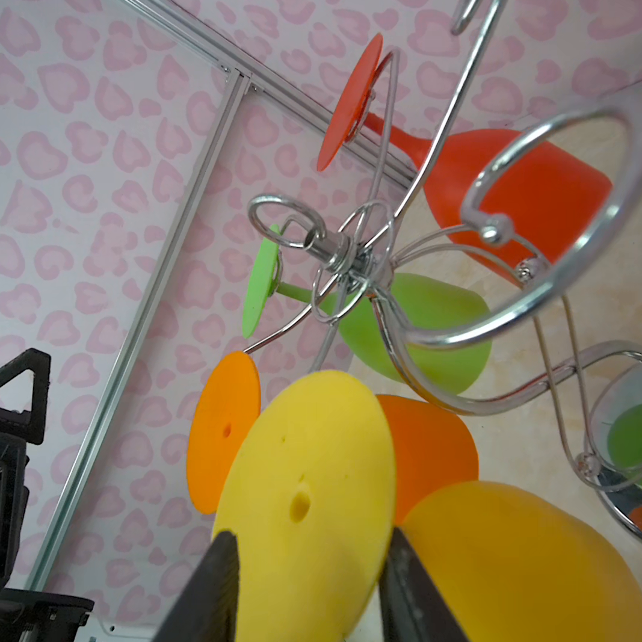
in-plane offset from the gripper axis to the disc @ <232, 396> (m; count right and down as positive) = [-0.035, 0.039]
